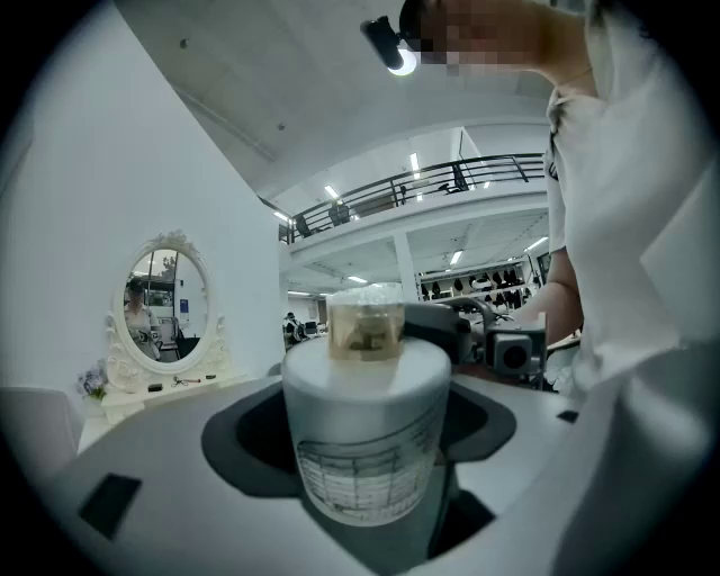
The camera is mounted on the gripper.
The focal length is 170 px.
Looking at this photo, is the point at 475,161 or the point at 324,371 farther from where the picture was taken?

The point at 475,161.

Estimate the camera's range to the point at 257,215. Use cm.

About 117.6 centimeters.

Which object has the greater depth, the point at 279,314 or the point at 484,284?

The point at 484,284.

Has the point at 380,333 got more than 13 centimeters of space between it and the camera? Write 1 for yes and 0 for no.

0

How far does the camera sit from the point at 231,271 in cm?

About 90.6 centimeters.

Can you estimate how far the point at 231,271 is from the point at 324,371 in cm?

About 115.9 centimeters.

